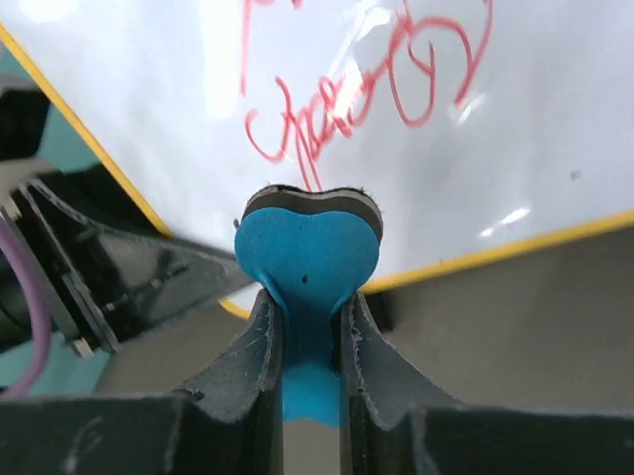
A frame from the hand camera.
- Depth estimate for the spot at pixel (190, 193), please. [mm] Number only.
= 233
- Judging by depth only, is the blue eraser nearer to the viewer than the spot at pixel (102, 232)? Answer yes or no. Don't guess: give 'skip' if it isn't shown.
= yes
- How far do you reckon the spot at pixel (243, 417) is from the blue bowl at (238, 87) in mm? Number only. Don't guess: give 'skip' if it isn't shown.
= skip
